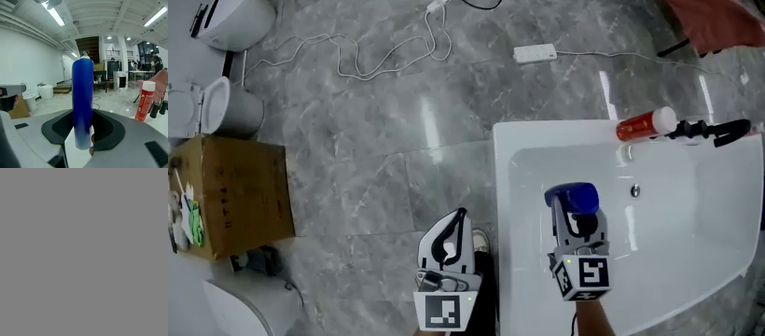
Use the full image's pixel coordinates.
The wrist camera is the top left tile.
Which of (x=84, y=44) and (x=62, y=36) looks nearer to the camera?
(x=62, y=36)

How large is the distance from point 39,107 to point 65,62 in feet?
12.614

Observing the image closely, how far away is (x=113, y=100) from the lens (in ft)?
4.884

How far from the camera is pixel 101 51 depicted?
307.0 centimetres

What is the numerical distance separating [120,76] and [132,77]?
1.301m

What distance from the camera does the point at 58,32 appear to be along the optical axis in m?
1.917

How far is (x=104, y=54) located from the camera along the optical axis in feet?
8.126

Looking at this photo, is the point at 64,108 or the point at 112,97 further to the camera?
the point at 112,97

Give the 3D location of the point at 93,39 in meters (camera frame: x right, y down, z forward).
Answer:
(0.566, -2.591, 2.624)

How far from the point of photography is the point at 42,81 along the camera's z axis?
2113 millimetres

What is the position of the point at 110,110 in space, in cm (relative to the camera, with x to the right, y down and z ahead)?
(59.7, 60.4, 110.1)

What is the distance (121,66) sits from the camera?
2549mm

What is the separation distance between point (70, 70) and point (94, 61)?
245.8 cm

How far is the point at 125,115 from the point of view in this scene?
88.7 cm

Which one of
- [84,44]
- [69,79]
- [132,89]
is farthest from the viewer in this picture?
[69,79]

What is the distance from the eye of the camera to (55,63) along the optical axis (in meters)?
3.060

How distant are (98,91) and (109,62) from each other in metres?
1.583

